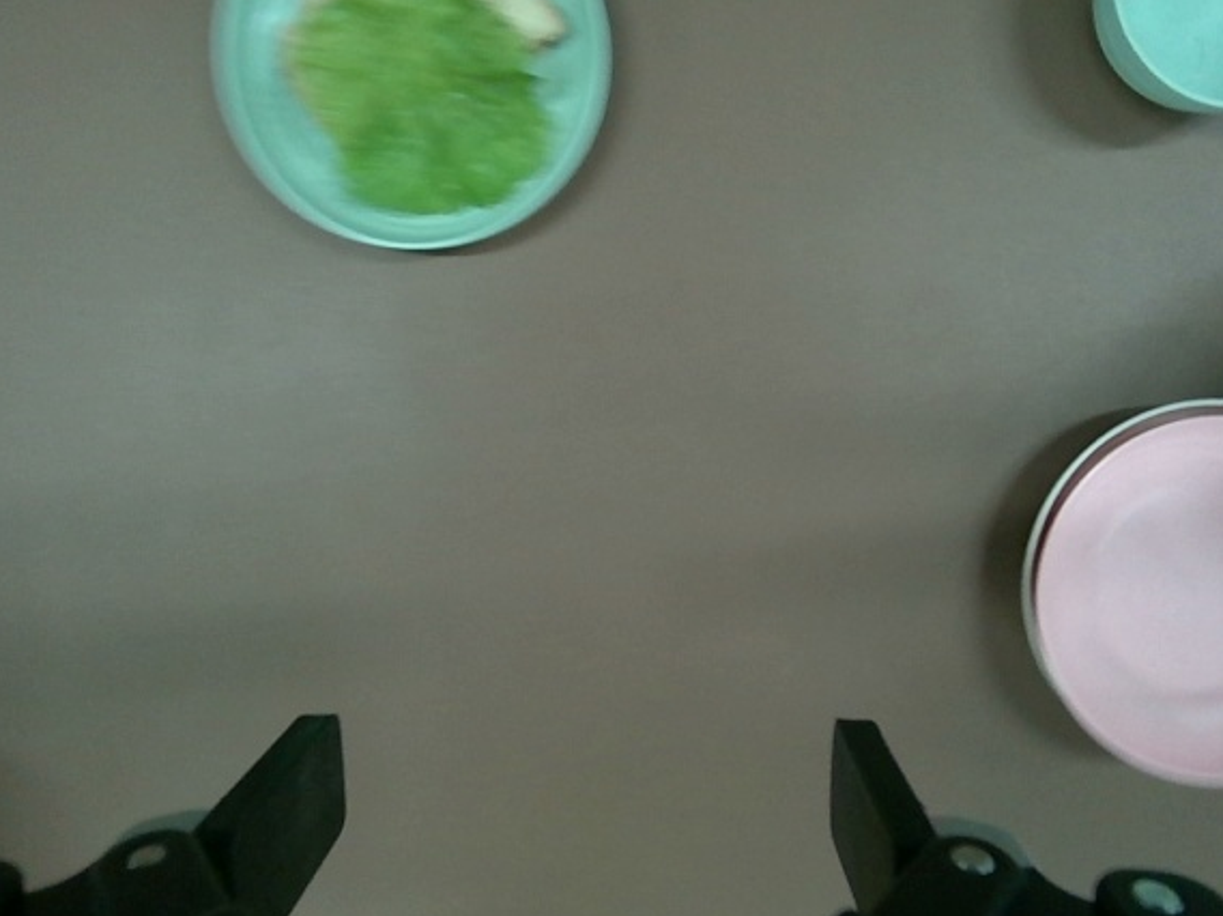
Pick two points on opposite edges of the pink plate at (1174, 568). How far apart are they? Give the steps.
Actual span ≈ 19.3 cm
Edge pixels: (1172, 420), (1172, 779)
Span in pixels = 779 - 420 = 359 px
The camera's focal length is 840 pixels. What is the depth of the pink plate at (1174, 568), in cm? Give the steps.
Distance from the camera = focal length * actual span / span in pixels = 840 * 19.3 / 359 = 45.2 cm
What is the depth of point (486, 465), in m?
0.471
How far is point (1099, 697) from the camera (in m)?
0.459
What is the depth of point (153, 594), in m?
0.476
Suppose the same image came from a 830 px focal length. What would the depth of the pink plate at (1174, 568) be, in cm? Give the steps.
Distance from the camera = focal length * actual span / span in pixels = 830 * 19.3 / 359 = 44.6 cm
